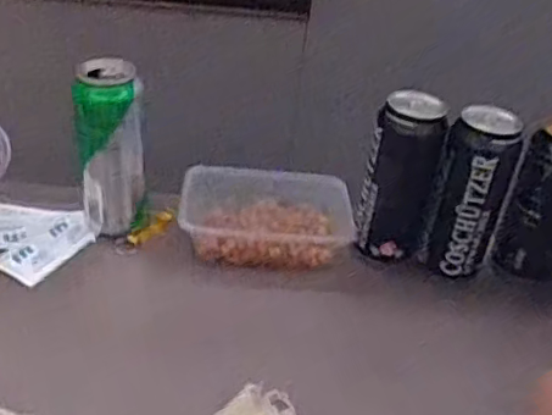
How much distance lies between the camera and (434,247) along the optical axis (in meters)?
0.69

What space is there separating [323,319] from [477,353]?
0.513ft

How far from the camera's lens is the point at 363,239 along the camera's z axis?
703 millimetres

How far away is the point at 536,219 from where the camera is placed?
2.256 feet

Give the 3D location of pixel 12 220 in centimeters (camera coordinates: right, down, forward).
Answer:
(-26.3, 1.3, 69.9)

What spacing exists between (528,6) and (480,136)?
0.877 ft

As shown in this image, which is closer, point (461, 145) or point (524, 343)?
point (461, 145)

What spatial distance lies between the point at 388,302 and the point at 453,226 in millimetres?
107

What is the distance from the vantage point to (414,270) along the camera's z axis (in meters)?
0.71

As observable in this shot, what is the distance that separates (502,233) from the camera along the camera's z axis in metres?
0.71

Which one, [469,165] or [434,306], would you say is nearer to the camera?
[469,165]

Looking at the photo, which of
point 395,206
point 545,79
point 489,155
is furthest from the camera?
point 545,79

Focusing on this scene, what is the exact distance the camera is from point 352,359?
0.73 m

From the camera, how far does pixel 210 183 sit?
0.73 metres

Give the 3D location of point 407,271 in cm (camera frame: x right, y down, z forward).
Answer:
(13.1, 6.4, 70.8)

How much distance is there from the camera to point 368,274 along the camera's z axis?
71.4 centimetres

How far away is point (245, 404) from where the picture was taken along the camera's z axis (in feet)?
1.76

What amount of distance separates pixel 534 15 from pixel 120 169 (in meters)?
0.48

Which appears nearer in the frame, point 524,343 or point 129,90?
point 129,90

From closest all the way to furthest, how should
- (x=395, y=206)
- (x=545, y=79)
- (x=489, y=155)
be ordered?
(x=489, y=155) < (x=395, y=206) < (x=545, y=79)

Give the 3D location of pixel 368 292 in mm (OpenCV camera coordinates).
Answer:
(94, 86, 719)

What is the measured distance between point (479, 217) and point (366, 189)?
0.354ft

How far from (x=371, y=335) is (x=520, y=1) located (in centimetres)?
41.7
